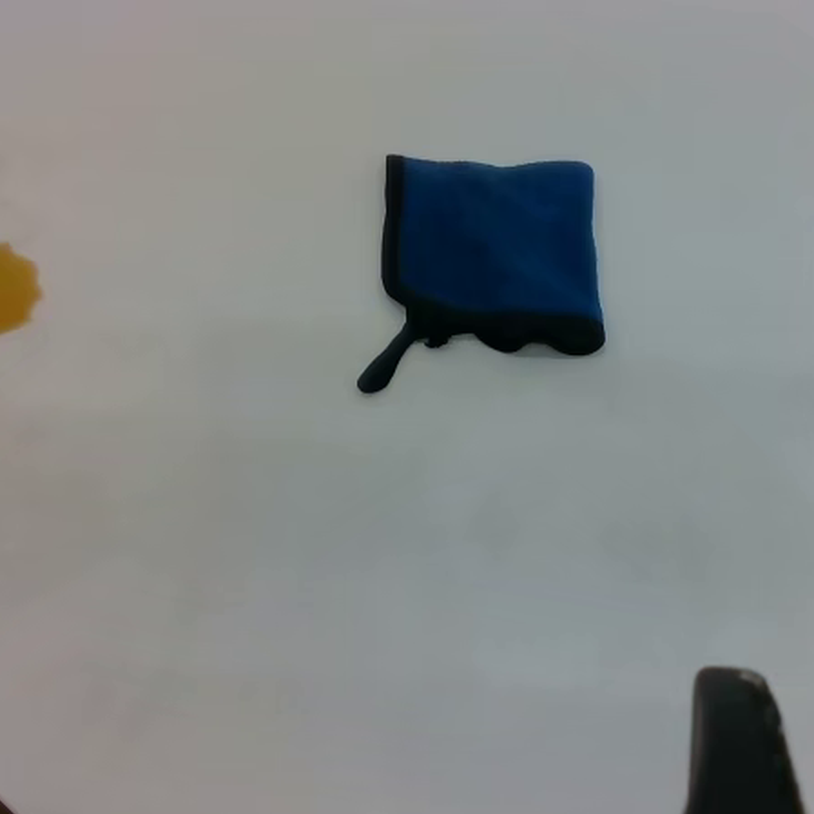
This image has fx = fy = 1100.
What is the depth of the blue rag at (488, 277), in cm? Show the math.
True span ~ 11.0 cm
Opposite edges: (383, 274), (595, 281)
Apparent span = sqrt((595 - 383)**2 + (281 - 274)**2) = 212 px
Distance = focal length * true span / apparent span = 1100 * 11.0 / 212 = 57.1 cm
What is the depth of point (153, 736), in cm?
47.0
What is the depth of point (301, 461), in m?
0.526
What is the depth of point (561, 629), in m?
0.495
